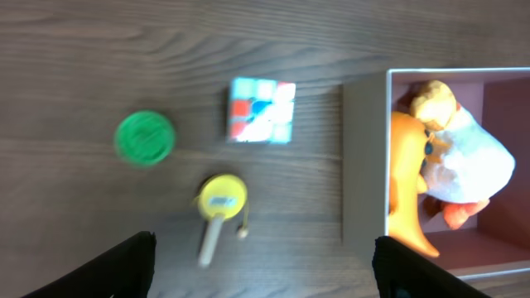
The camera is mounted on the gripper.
Query: Measuring the gap starting at the gripper and ending at the green disc, which direction would the ruler point, from the camera's view, right or left?
Result: left
Query: To swap the places of the colour cube at pixel (262,98) and the green disc, which way in the image must the colour cube at pixel (262,98) move, right or left?
Result: left
